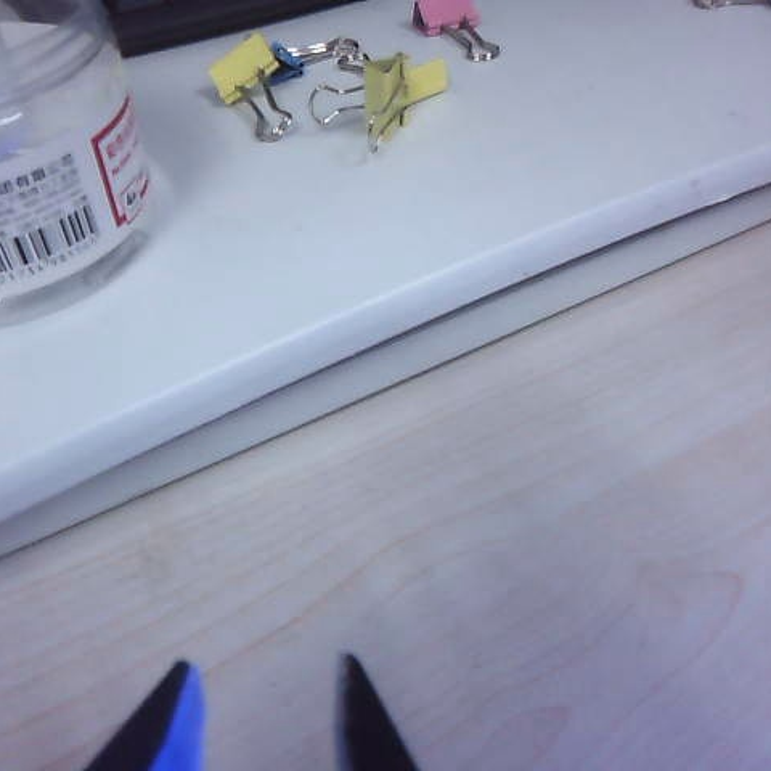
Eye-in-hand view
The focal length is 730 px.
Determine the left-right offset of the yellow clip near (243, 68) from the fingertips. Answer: Left 3.1 centimeters.
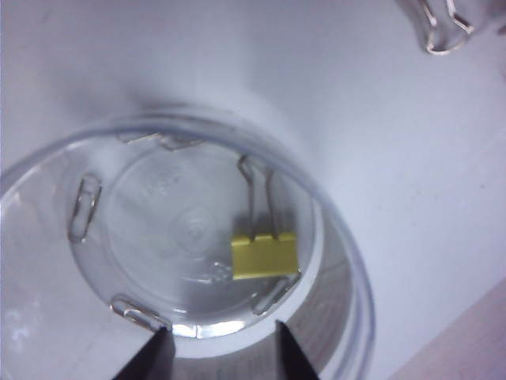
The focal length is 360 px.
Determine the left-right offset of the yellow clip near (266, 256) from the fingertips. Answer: Right 1.1 centimeters.
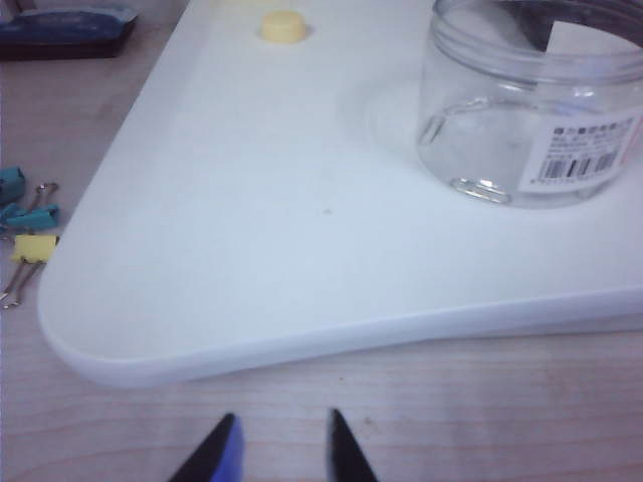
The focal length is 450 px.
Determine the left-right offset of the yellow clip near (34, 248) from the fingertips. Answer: Left 17.0 centimeters.
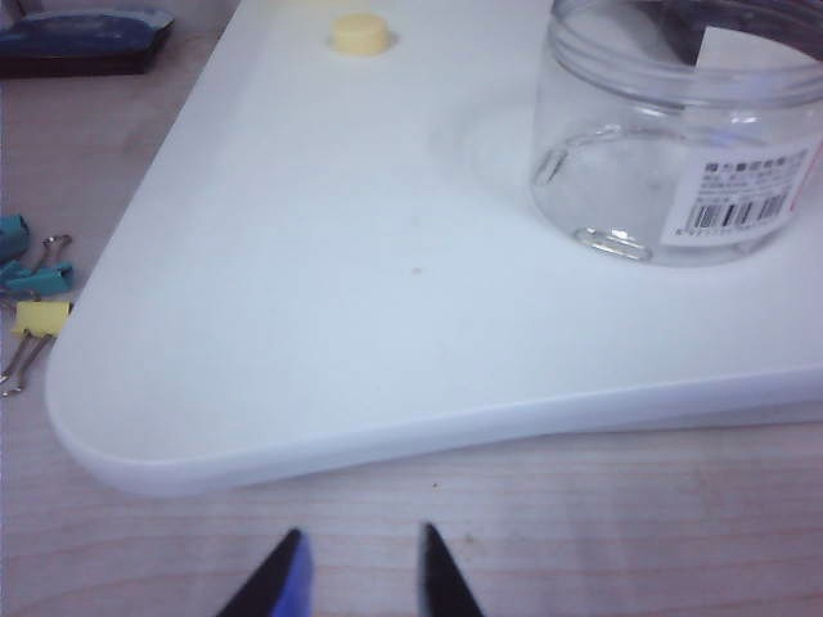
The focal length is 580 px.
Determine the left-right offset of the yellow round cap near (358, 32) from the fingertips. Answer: Left 3.0 centimeters.
